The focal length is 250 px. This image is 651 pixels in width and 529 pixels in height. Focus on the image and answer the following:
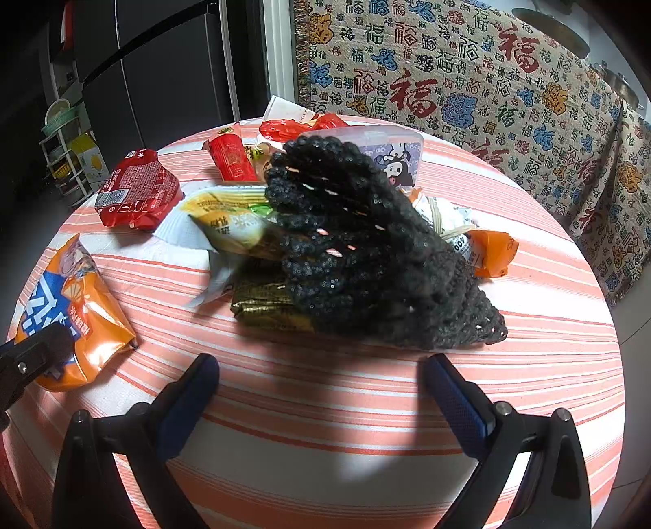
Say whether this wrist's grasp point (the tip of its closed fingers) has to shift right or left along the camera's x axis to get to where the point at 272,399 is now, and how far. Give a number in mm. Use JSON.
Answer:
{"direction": "left", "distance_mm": 23}

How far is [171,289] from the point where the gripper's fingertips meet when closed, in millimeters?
99

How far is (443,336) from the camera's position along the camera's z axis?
79mm

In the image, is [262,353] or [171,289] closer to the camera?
[262,353]

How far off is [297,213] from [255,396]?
0.265ft

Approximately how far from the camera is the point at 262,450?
0.086m

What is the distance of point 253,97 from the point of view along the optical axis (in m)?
0.495

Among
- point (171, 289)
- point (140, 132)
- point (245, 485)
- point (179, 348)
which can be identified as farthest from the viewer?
point (140, 132)

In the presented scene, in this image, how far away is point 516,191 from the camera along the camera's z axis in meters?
0.229

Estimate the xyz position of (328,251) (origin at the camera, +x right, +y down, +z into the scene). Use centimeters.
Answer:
(0.2, -0.8, 7.3)

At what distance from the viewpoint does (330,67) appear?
443mm

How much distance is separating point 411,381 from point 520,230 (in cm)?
19.0

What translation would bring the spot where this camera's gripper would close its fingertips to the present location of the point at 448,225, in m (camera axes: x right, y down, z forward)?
(0.072, -0.068, 0.001)

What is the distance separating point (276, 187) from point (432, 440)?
4.66 inches

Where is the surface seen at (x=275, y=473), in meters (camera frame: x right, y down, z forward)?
(-0.019, 0.080, 0.080)

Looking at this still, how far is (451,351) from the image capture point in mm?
114

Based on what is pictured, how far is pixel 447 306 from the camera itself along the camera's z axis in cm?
6.7

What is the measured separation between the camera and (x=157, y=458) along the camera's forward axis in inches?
1.68

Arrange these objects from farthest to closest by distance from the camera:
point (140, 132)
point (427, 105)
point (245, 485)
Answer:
point (140, 132) > point (427, 105) > point (245, 485)

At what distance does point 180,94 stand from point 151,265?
0.713 m

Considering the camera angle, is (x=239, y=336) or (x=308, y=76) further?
(x=308, y=76)

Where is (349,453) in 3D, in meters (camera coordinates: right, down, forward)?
(0.011, 0.072, 0.086)

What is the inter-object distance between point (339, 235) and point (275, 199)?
0.072ft

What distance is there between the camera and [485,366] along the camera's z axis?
0.107 meters

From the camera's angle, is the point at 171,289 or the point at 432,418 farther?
the point at 171,289

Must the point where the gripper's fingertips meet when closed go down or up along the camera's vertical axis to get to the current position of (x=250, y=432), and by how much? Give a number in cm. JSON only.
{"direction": "down", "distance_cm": 2.9}

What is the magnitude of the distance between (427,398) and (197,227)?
117 mm
